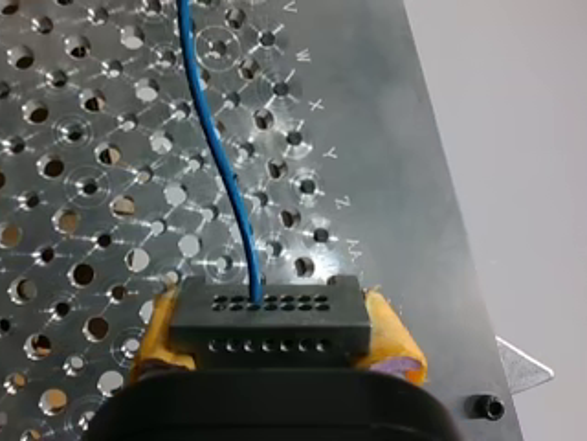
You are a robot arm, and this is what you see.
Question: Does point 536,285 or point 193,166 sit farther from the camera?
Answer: point 536,285

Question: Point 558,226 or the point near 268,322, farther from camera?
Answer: point 558,226

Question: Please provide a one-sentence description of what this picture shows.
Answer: A robot's wrist camera or hand-held gripper view shows a dark grey block with rows of holes at the gripper, with a blue cable running from it across a perforated metal plate marked with letters.

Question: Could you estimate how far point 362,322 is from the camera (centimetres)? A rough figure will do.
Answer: 11 cm

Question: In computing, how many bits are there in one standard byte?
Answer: Eight bits

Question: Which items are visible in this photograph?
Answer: Perforated metal plate, blue cable, dark grey block with holes, orange-yellow gripper fingers, black bolt

